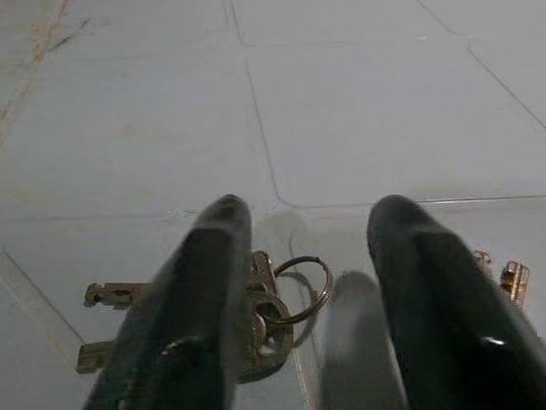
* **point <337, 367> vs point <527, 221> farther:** point <527, 221>
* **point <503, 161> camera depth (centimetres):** 14
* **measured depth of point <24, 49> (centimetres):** 21
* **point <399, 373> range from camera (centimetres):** 9
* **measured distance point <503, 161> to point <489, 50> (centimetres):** 8
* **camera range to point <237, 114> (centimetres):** 16
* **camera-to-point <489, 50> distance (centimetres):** 19
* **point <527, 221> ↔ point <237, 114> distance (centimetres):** 11
